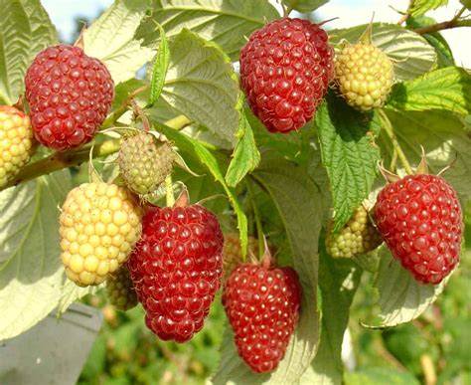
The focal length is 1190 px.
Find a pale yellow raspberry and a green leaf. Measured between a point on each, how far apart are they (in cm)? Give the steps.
Pale yellow raspberry: at (97, 231), depth ≈ 24.3 cm
Green leaf: at (348, 154), depth ≈ 27.3 cm
Gap across the image ≈ 5.7 cm
Depth gap = 27.3 − 24.3 = 3.0 cm
Straight-line distance = √(gap across the image² + depth gap²) = √(5.7² + 3.0²) = 6.4 cm
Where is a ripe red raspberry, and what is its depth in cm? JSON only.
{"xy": [177, 269], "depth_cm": 25.2}
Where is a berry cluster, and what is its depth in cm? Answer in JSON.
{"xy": [286, 73], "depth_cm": 25.6}
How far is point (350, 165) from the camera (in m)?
0.27
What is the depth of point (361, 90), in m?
0.27
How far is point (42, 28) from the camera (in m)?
0.29
